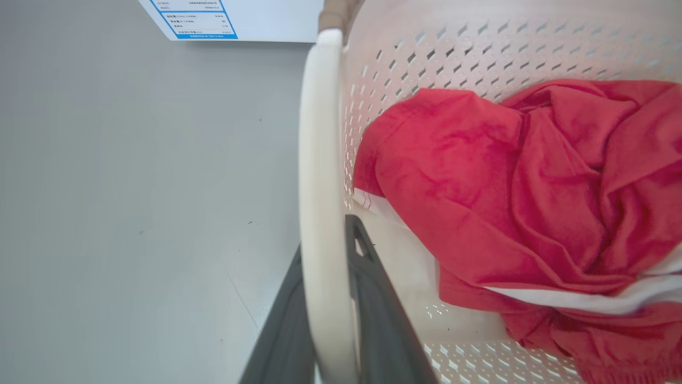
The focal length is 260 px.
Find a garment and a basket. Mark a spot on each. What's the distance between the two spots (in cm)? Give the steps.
Garment: at (529, 183), depth ≈ 16.2 cm
Basket: at (488, 47), depth ≈ 15.3 cm
Difference across the image ≈ 8.7 cm
Depth difference = 16.2 − 15.3 = 0.9 cm
Distance = √(difference across the image² + depth difference²) = √(8.7² + 0.9²) = 8.7 cm
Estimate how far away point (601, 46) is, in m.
0.149
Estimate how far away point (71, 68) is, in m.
0.268
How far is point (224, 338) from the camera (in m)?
0.225
